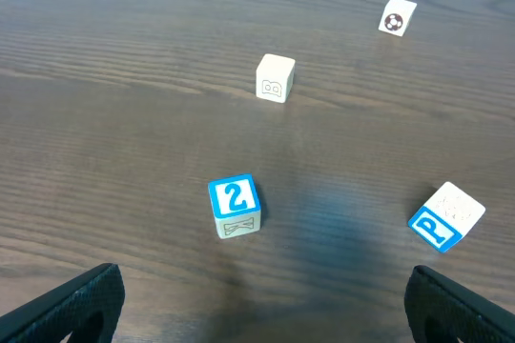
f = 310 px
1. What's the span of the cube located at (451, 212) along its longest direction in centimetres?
4.1cm
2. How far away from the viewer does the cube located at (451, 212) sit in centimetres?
20.0cm
